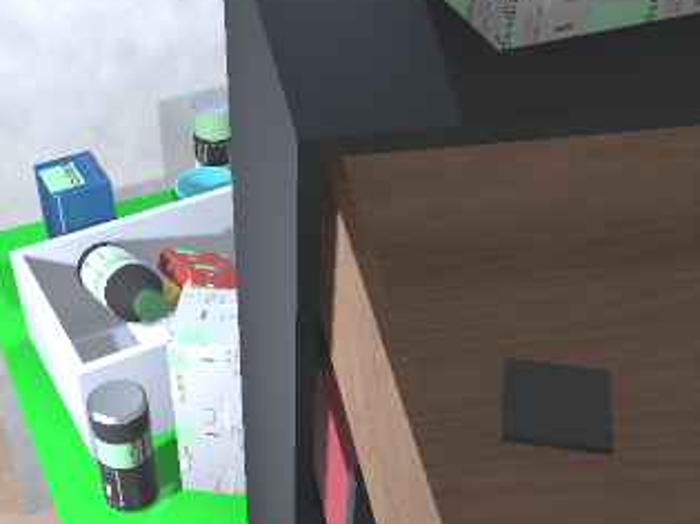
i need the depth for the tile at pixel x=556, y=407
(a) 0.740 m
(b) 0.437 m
(b)
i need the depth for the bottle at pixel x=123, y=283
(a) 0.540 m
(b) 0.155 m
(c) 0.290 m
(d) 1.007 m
(d)
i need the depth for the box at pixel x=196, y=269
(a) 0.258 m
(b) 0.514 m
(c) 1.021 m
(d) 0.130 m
(c)
